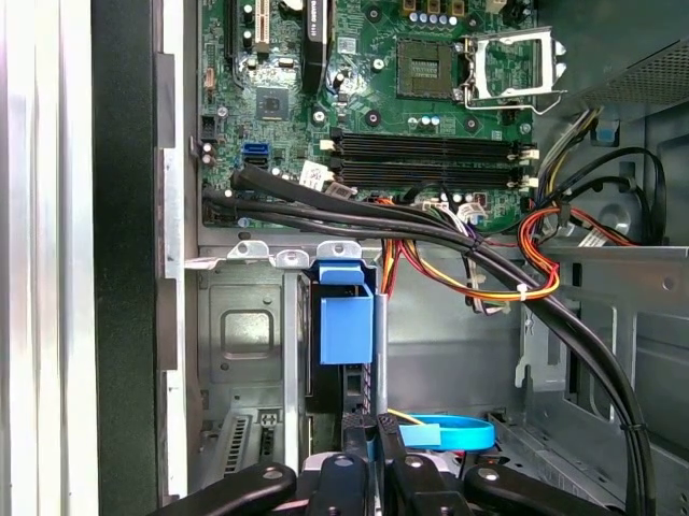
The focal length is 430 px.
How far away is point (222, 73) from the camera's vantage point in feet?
0.948

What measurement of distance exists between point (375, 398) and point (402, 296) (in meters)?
0.158

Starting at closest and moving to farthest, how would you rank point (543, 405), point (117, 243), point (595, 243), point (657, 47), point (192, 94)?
point (117, 243), point (657, 47), point (192, 94), point (595, 243), point (543, 405)

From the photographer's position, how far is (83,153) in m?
0.134

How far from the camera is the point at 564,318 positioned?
0.235 metres

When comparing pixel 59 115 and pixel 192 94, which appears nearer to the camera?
pixel 192 94

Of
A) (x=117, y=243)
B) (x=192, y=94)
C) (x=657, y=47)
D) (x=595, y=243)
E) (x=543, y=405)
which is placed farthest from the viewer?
(x=543, y=405)

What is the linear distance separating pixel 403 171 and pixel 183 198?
7.42 inches

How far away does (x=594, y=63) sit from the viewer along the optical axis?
27.1 centimetres

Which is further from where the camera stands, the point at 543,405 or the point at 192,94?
the point at 543,405

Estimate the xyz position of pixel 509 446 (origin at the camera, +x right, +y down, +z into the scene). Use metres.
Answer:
(0.114, 0.127, 0.292)

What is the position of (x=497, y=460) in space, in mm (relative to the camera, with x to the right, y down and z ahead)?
(100, 129, 276)

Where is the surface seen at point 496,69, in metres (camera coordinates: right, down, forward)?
(0.114, -0.145, 0.317)

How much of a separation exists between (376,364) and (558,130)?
266mm

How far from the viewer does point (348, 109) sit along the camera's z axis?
0.302 meters

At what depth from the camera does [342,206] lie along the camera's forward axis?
235 mm

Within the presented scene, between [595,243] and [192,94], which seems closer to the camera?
[192,94]

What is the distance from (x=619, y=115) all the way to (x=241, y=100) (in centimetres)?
29.1

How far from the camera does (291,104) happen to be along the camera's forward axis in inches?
11.67

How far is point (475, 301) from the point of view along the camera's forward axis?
27.7 centimetres

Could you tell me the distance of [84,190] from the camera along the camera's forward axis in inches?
5.30

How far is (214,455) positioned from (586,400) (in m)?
0.278

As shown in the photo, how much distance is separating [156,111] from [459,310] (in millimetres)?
265
